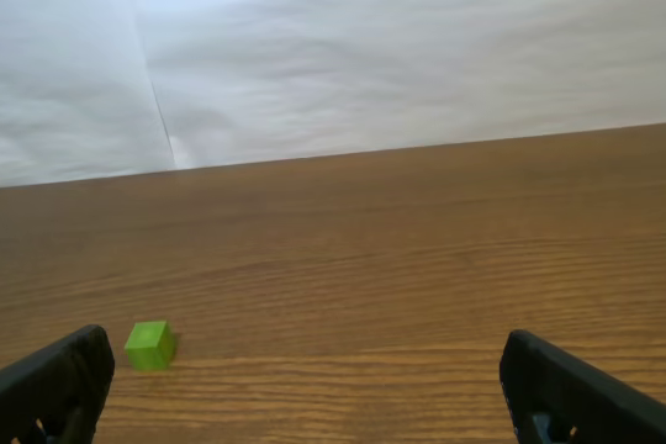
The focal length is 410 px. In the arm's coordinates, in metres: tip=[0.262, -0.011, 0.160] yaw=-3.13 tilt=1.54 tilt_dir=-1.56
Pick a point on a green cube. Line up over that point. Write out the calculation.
Green cube: pixel (149, 343)
Spot straight below the gripper: below the picture
Gap right in the picture ~ -0.141 m
Gap up in the picture ~ 0.154 m
Picture right, in the arm's axes = (cos(yaw), sin(yaw)) = (cos(-3.13), sin(-3.13)) = (-1.000, -0.012)
Picture up, in the arm's axes = (-sin(yaw), cos(yaw)) = (0.012, -1.000)
Move = gap right * picture right + gap up * picture up = -0.141 * (-1.000, -0.012) + 0.154 * (0.012, -1.000) = (0.143, -0.152) m
New position = tip + move = (0.262, -0.011) + (0.143, -0.152) = (0.405, -0.163) m
Length of the move = sqrt(0.143**2 + (-0.152)**2) = 0.209 m
Already lined up (within 0.02 m)? 0.209 >= 0.02, so no
